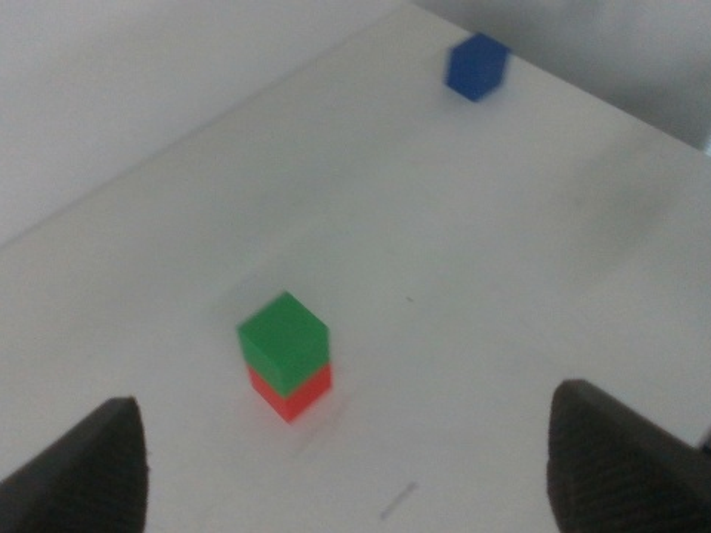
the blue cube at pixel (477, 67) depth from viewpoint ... 767 millimeters.
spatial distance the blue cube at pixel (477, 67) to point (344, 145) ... 174 millimeters.
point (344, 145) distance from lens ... 770 millimeters.
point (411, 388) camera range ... 582 millimeters.
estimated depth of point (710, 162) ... 712 millimeters.
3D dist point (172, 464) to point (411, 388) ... 210 millimeters.
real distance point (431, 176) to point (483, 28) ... 486 millimeters.
